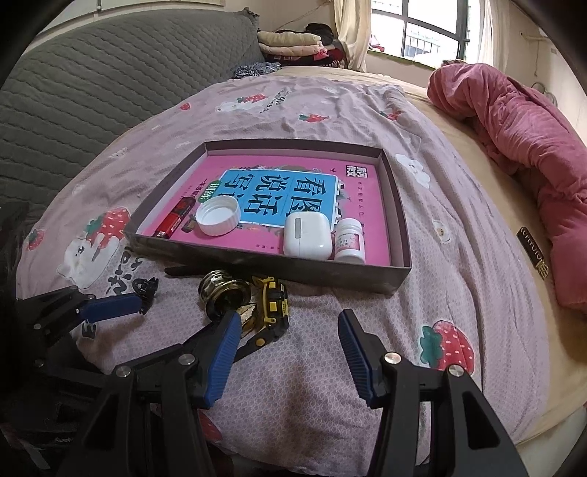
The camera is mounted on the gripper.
How wide is the white pill bottle near (349, 242) where the fingers would close on it? Tell me briefly.
Answer: Around 26 millimetres, I'd say.
Could you estimate how far the shallow grey box near (376, 279) is from the camera? Tell me briefly.
Answer: Approximately 179 millimetres.
